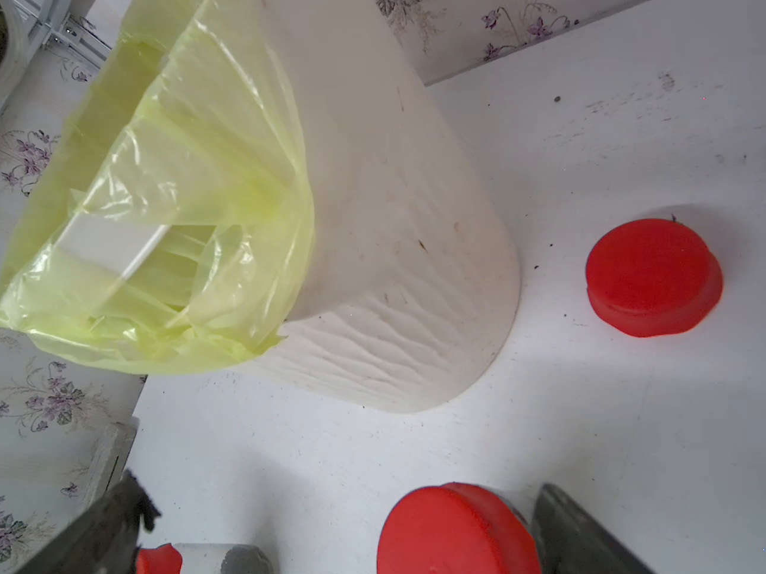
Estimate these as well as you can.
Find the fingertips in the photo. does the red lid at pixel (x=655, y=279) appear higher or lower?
higher
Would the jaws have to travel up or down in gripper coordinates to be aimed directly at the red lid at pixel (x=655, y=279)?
down
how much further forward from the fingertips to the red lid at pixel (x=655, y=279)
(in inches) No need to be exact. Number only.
6
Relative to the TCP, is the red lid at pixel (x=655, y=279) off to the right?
yes
